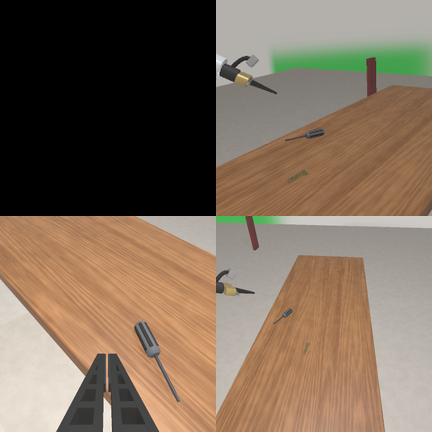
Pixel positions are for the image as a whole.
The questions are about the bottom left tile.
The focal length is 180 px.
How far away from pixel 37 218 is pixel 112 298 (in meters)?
0.393

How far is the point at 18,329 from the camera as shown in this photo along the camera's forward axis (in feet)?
3.591

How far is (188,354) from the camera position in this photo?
0.284m

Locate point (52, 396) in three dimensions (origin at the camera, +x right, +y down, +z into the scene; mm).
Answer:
(-272, 351, 872)

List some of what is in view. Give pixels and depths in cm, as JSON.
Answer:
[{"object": "screwdriver", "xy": [152, 349], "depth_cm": 25.8}]

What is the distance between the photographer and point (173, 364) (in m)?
0.270

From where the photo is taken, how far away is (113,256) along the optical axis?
1.468 ft

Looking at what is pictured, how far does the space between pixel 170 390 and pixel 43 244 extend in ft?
1.407

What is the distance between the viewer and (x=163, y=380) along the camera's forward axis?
251mm

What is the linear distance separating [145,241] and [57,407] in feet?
2.601

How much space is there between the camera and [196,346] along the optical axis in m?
0.297

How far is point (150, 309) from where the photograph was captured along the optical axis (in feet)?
1.116

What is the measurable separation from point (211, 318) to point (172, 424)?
222mm

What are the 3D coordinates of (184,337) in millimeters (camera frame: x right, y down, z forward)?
(132, 23, 306)

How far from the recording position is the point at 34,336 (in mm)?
1079
